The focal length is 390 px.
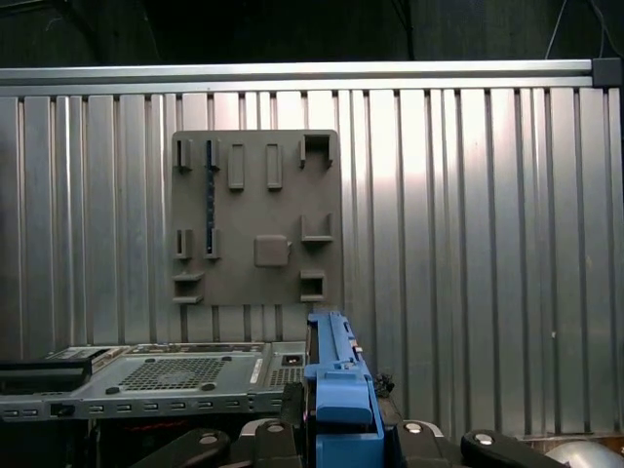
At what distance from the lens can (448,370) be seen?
0.491m

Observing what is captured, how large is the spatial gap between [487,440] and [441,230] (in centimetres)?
41.4

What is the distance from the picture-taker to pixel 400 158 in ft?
1.620

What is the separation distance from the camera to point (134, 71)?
481 millimetres

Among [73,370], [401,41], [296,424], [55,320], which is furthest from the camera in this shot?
[401,41]

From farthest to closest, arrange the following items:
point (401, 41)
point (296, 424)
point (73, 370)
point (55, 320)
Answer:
point (401, 41)
point (55, 320)
point (73, 370)
point (296, 424)

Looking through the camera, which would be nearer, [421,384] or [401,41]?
[421,384]

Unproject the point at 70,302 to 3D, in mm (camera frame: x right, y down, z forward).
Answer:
(-303, 81, 479)

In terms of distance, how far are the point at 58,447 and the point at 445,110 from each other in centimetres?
62.7

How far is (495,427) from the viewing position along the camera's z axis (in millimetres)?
493

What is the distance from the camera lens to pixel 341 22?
51.14 inches

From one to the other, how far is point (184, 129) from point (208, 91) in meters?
0.057

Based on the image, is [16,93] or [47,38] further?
[47,38]

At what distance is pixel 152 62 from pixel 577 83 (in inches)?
50.01

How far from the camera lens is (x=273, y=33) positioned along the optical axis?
130.2cm

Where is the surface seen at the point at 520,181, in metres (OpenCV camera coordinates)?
(0.270, -0.073, 0.497)

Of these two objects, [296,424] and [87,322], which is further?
[87,322]

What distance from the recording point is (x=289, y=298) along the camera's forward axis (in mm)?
480

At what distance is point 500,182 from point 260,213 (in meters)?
0.310

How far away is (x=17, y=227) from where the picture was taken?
1.569 feet

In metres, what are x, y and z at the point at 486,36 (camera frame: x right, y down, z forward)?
(0.594, -0.689, 1.303)

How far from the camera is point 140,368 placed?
38.7 centimetres

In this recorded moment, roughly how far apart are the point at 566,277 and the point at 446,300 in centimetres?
16.3
